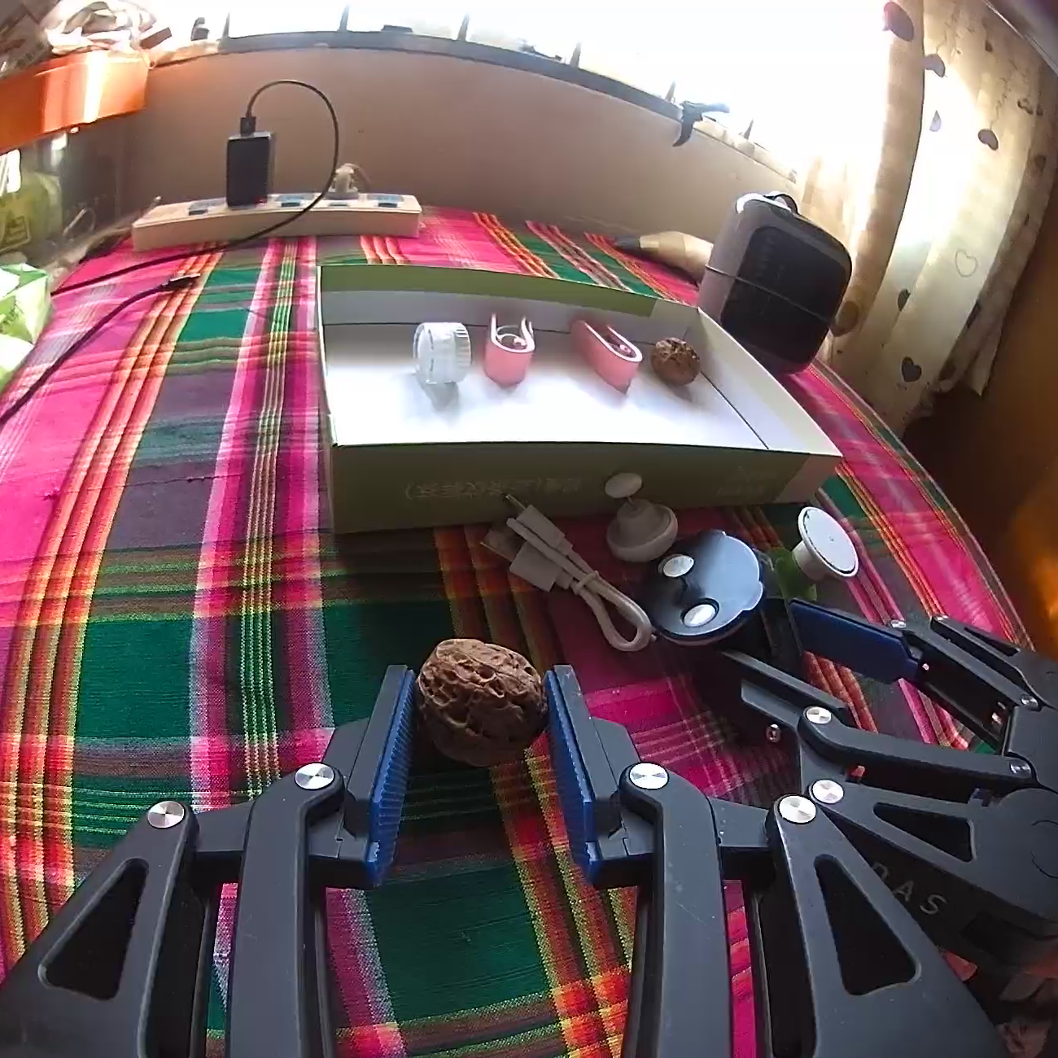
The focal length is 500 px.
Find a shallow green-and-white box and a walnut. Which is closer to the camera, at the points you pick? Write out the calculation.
Shallow green-and-white box: at (412, 453), depth ≈ 13.4 cm
Walnut: at (479, 692), depth ≈ 10.3 cm
Compare the depths: 10.3 < 13.4
Closer: walnut
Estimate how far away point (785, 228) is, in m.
0.25
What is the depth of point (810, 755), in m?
0.09
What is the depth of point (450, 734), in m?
0.10
